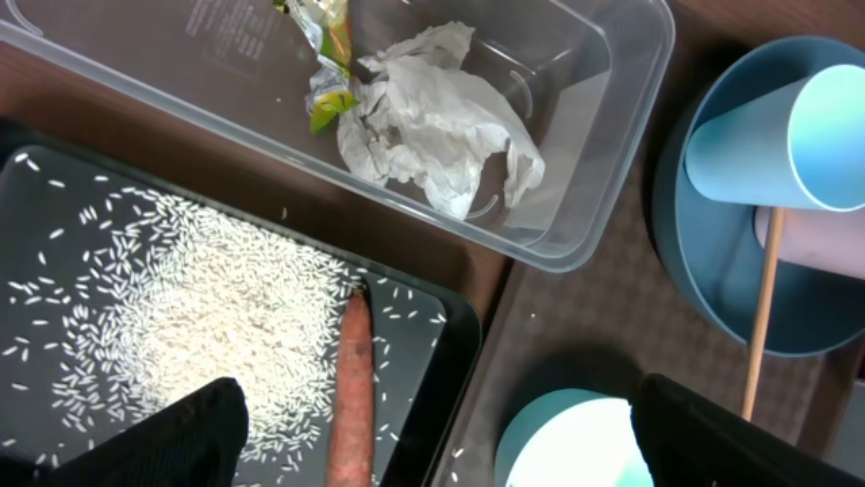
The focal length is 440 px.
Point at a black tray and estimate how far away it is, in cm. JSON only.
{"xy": [425, 384], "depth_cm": 27.5}
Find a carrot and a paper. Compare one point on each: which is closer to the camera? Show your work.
Carrot: pixel (349, 459), depth ≈ 24.3 cm
Paper: pixel (425, 129), depth ≈ 21.6 cm
Comparison: 21.6 < 24.3
Closer: paper
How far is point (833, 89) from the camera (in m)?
0.24
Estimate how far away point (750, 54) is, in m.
0.26
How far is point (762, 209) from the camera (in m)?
0.31
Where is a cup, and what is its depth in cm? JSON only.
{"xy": [776, 154], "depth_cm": 22.8}
